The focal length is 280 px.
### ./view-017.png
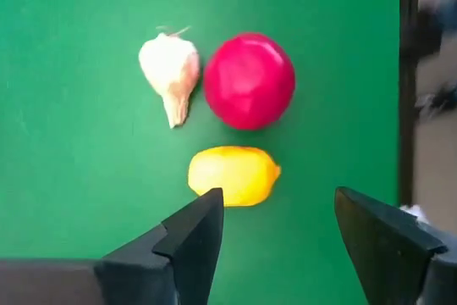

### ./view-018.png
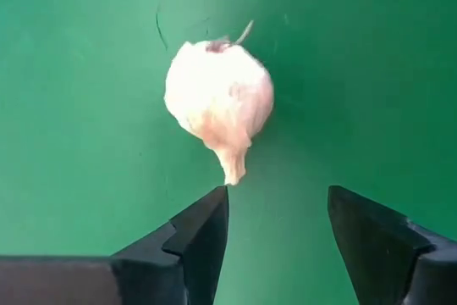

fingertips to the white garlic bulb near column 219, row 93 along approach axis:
1.4 cm
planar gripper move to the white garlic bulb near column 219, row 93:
left 2.3 cm; up 4.1 cm
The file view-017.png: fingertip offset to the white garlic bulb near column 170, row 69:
left 7.0 cm; up 4.7 cm; forward 11.1 cm
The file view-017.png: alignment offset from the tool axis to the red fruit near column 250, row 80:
left 1.2 cm; up 4.0 cm
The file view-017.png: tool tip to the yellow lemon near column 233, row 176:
9.5 cm
